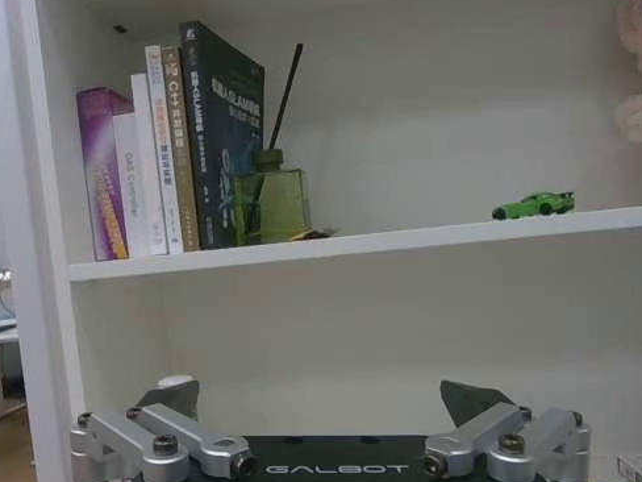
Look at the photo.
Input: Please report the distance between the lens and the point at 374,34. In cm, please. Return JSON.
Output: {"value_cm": 74.8}
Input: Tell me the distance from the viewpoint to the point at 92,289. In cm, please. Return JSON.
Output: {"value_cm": 59.2}
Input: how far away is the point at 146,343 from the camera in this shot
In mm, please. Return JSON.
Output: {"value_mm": 714}
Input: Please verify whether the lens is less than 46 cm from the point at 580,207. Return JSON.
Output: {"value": false}
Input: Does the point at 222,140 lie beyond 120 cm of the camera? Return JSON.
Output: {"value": false}
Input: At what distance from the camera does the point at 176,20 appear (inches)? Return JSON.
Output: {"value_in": 28.6}
